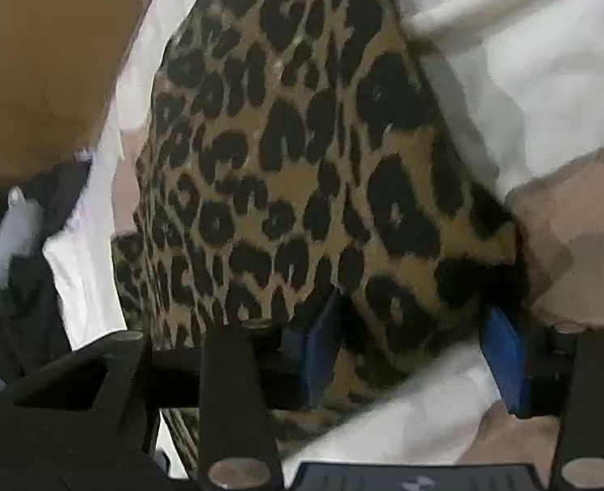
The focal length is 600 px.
| far object the spot at 199,304 vs the spot at 412,234 | spot at 199,304 |
| deeper object, the spot at 228,264 vs the spot at 2,211 | spot at 2,211 |
| more remote of the spot at 566,0 and the spot at 446,429 | spot at 446,429 |
| the spot at 353,16 z-depth (inches) | 7 |
| the spot at 2,211 to the spot at 199,304 dist (inches) | 35 |
